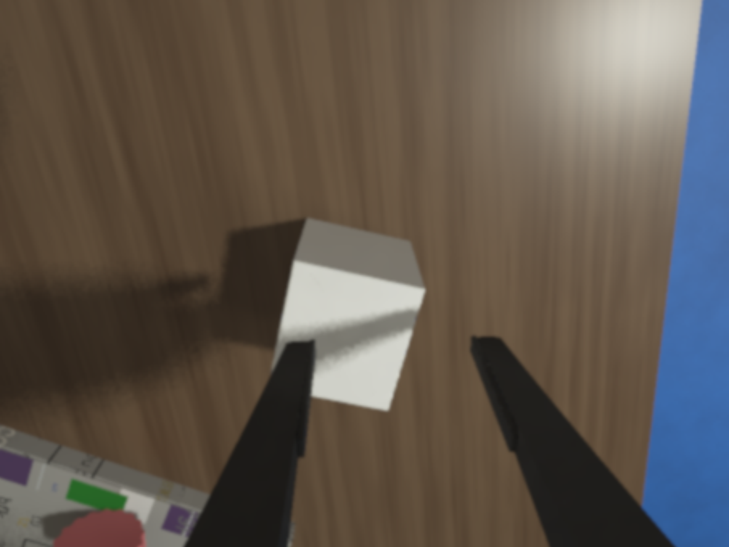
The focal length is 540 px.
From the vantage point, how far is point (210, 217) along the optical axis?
218 mm

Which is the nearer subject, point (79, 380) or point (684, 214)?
point (684, 214)

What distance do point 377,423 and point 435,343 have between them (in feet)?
0.16

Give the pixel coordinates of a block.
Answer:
(353, 311)

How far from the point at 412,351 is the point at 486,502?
0.10 meters

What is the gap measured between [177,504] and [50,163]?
0.17 m

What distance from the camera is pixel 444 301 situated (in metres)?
0.23

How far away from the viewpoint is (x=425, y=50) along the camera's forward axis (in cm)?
19.7

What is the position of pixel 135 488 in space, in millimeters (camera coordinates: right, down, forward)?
(-109, 102, 254)

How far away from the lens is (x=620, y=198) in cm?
21.8

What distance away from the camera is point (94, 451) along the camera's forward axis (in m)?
0.26

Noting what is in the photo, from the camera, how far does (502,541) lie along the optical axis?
28.4cm

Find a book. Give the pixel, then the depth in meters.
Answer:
[23,497], 0.254 meters

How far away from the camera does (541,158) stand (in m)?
0.21

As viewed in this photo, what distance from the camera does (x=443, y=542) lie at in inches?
11.17

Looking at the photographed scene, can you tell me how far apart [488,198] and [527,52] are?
0.181ft

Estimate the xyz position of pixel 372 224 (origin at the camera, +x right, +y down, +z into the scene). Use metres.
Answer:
(0.003, -0.020, 0.220)
